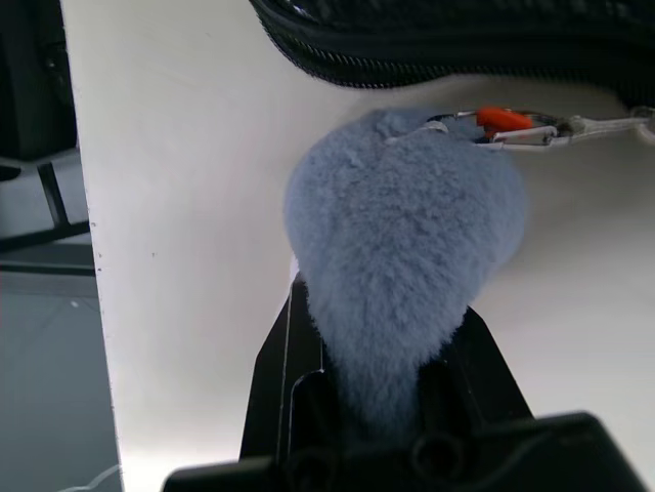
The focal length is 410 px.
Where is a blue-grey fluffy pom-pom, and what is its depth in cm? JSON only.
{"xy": [404, 235], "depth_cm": 6.2}
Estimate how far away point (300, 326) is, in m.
0.065
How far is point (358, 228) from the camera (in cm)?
6.4
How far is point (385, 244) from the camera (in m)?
0.062
